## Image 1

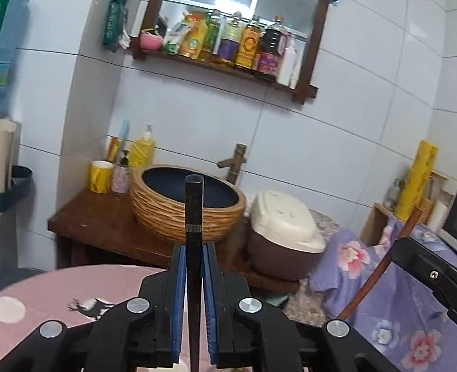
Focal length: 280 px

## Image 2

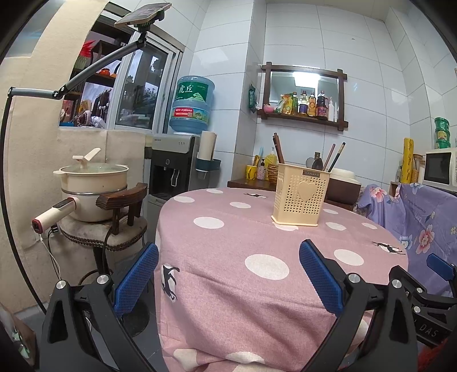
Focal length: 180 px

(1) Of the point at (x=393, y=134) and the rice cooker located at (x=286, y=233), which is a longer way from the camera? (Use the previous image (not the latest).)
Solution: The point at (x=393, y=134)
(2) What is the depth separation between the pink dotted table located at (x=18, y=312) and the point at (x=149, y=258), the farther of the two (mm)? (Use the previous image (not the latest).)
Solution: Approximately 365 mm
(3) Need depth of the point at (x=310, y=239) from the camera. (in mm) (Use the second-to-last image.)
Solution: Approximately 756 mm
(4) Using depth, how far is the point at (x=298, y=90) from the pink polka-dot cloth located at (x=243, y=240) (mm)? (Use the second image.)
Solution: Approximately 1452 mm
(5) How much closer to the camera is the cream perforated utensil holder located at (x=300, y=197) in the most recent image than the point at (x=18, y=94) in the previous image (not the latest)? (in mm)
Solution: 215 mm
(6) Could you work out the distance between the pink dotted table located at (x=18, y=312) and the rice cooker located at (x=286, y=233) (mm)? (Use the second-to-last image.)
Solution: Approximately 653 mm
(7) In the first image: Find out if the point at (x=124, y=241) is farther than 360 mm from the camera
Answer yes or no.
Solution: Yes
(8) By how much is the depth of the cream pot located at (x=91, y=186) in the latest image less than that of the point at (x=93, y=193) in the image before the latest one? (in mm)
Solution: 551 mm
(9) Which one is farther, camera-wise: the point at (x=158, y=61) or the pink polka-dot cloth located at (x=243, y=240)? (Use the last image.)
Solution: The point at (x=158, y=61)
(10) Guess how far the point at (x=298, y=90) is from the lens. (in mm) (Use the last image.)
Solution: Approximately 1241 mm
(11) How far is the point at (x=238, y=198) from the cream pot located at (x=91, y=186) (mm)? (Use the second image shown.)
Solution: Approximately 528 mm
